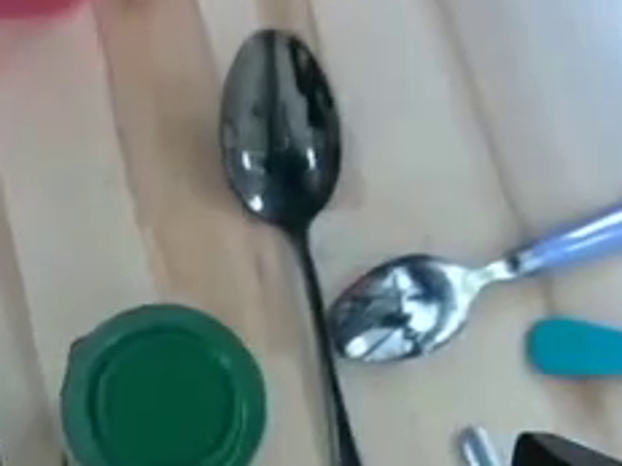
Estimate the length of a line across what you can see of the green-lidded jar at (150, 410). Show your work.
Actual span ≈ 4.3 cm
Edges: (60, 410), (265, 410)
Span in pixels = 265 - 60 = 205 px
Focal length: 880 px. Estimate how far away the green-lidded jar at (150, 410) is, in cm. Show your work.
Distance from the camera = focal length · actual span / span in pixels = 880 · 4.3 / 205 = 18.5 cm
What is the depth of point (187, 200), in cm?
31.3
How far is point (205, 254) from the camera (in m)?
0.309
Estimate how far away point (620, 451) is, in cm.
31.6
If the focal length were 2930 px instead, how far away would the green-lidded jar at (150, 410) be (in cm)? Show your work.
Distance from the camera = focal length · actual span / span in pixels = 2930 · 4.3 / 205 = 61.5 cm
